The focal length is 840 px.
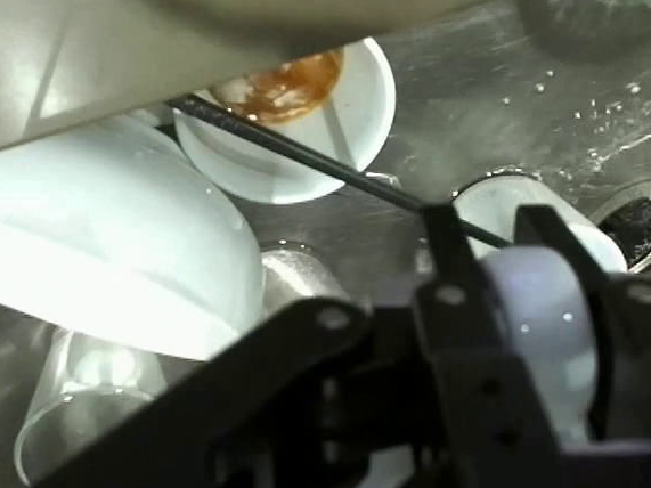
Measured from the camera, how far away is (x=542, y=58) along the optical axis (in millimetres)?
414

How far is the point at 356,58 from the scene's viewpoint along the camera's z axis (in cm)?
35.6

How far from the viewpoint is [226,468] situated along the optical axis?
9.7 centimetres

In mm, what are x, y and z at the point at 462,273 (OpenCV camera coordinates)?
(22, 5, 136)

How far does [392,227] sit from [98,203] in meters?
0.214

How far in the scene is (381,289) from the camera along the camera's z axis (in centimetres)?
47.7

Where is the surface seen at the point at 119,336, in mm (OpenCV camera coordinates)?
(-97, 43, 402)

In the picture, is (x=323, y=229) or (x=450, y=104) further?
(x=323, y=229)

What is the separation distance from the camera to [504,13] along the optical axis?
0.395 meters

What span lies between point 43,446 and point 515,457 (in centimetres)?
34.7

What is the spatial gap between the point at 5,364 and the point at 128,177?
20.4 cm

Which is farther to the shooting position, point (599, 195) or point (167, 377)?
point (599, 195)

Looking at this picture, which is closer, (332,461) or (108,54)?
(332,461)

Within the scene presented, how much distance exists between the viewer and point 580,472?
0.306 ft

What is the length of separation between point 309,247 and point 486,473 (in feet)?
1.216

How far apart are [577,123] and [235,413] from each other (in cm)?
38.0

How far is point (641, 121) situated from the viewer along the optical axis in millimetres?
448

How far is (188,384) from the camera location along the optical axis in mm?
107

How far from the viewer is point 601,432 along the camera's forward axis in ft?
0.420

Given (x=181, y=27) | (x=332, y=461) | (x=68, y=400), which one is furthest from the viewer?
(x=68, y=400)

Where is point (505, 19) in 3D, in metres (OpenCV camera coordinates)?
(0.088, -0.109, 0.398)

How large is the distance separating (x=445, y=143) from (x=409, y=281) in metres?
0.087

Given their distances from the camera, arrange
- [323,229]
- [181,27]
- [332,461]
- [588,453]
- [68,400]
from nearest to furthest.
[588,453] < [332,461] < [181,27] < [68,400] < [323,229]
